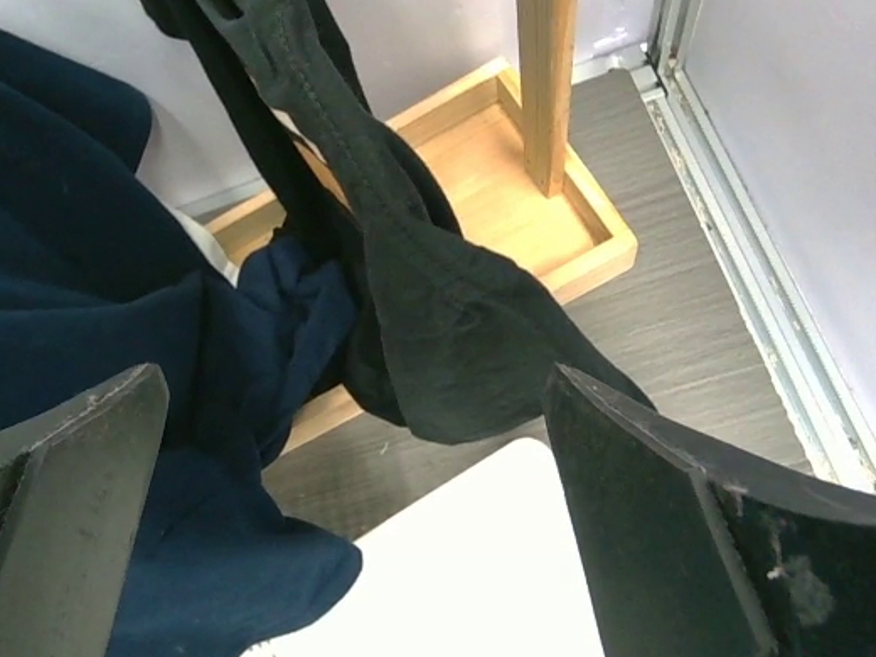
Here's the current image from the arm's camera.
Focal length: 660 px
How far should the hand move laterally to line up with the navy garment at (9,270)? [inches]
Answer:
Estimate: 7.9 in to the left.
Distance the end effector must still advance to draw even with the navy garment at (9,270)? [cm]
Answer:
Looks like 17.6 cm.
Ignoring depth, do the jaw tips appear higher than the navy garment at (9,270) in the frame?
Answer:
No.
